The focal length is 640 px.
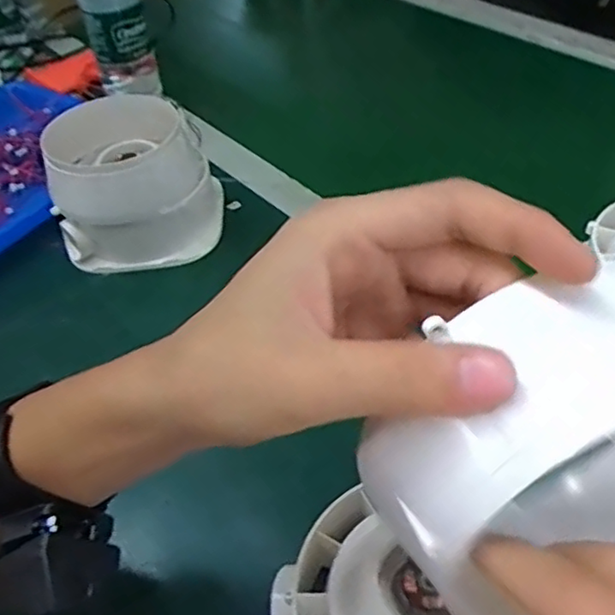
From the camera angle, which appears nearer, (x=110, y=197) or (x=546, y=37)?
(x=110, y=197)

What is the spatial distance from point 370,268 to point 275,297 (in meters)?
0.03

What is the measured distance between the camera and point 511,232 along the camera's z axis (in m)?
0.18

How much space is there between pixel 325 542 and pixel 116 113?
410mm

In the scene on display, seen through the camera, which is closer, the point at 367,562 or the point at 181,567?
the point at 367,562

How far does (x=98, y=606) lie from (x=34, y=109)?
54.0 cm

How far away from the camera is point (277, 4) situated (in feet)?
3.61

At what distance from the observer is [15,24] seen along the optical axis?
855mm

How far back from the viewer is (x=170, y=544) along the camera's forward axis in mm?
376

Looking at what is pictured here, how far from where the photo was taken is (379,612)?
296mm

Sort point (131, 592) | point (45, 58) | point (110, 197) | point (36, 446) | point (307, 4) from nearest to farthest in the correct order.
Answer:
point (36, 446) → point (131, 592) → point (110, 197) → point (45, 58) → point (307, 4)

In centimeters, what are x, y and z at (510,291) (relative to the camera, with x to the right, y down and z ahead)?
(5.9, -0.5, 18.8)

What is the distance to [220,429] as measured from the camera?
20.0cm

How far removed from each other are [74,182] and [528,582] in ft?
1.54

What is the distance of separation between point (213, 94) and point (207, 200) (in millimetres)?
475

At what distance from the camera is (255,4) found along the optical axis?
1076 mm

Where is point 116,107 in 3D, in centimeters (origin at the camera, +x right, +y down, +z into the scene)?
(-16.7, -17.5, 56.2)

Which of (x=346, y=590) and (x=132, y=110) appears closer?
(x=346, y=590)

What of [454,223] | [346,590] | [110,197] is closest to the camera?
[454,223]

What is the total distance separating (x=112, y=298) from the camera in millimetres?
547

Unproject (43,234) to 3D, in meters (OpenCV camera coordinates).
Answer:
(-0.237, -0.066, 0.577)

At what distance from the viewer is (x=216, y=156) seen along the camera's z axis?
658 mm

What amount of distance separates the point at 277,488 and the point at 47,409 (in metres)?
0.16
